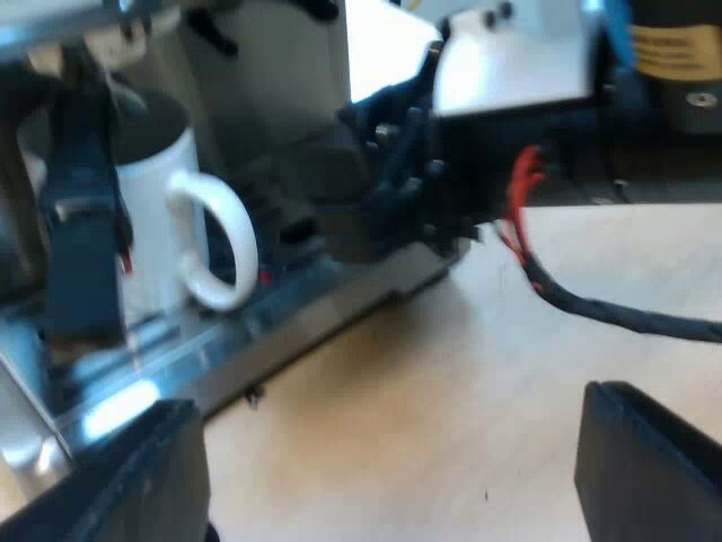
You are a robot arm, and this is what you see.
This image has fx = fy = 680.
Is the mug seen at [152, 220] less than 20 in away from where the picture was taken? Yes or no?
Yes
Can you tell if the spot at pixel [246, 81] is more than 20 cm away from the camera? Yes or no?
Yes
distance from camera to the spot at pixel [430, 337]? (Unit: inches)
18.0 in
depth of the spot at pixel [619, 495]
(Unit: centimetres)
10.4 cm
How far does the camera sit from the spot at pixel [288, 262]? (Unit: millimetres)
414 mm
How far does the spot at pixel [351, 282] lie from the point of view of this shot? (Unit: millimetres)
420 mm
